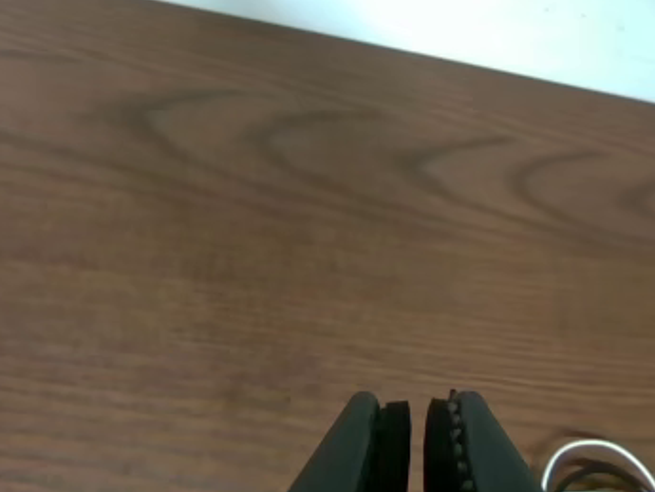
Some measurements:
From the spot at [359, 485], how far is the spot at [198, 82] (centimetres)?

About 42.2 centimetres.

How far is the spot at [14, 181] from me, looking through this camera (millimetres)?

About 410 millimetres.

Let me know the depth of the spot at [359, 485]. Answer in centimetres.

About 7.0 centimetres.

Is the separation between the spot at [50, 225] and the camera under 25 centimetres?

No.

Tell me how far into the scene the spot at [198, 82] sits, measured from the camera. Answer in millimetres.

About 456 millimetres.

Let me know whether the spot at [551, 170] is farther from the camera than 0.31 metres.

Yes.

